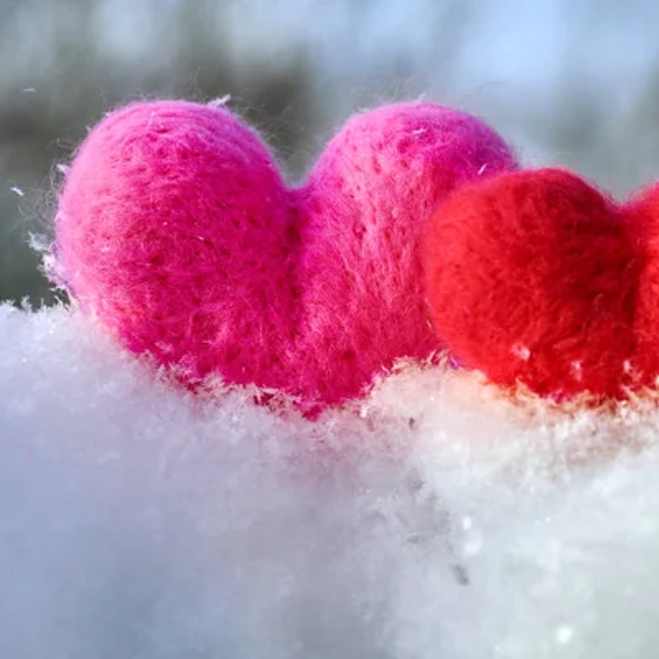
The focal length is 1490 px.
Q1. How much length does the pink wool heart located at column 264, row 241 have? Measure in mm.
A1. About 46 millimeters

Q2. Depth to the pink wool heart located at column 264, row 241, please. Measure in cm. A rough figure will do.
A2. About 15 centimeters

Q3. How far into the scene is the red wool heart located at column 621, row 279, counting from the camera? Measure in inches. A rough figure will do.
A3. About 5 inches

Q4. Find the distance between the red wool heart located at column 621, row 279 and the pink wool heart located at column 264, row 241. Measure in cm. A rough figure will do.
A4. About 4 centimeters

